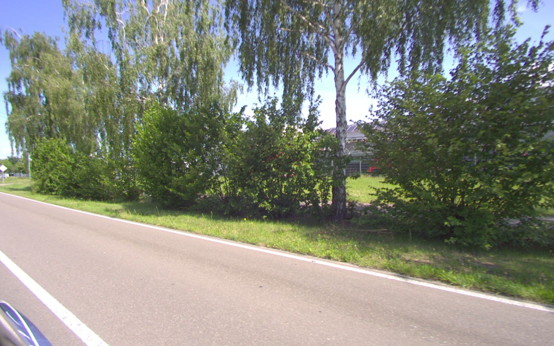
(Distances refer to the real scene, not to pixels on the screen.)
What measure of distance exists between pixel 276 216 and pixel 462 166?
5704mm

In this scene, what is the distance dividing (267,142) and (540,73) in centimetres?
621

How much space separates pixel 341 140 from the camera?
8.36 meters

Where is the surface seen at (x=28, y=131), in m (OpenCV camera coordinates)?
(-22.26, -3.65, 27.99)

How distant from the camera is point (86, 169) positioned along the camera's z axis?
18.4 metres

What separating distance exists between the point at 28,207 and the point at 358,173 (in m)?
16.0

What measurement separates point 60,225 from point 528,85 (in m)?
12.0

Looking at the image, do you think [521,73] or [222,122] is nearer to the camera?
[521,73]

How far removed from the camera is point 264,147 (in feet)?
30.5

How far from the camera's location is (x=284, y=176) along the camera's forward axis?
918 cm

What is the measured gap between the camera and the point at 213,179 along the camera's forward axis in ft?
34.1

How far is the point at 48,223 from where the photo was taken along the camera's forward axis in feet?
32.9

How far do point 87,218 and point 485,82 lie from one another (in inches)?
482

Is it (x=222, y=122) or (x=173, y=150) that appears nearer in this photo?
(x=222, y=122)

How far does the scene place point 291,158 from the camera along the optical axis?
888cm

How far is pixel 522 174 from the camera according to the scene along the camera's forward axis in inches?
205

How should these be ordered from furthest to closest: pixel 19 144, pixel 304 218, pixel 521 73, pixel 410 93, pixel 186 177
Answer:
1. pixel 19 144
2. pixel 186 177
3. pixel 304 218
4. pixel 410 93
5. pixel 521 73

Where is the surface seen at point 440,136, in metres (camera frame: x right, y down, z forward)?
(3.14, -0.68, 6.05)

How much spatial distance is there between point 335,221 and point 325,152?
1.94m

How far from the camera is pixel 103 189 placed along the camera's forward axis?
18.7 m

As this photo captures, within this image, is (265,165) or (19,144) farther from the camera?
(19,144)

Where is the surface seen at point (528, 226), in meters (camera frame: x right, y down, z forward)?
(4.31, 0.89, 5.40)

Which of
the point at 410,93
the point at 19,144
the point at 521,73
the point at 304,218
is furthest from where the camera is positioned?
the point at 19,144
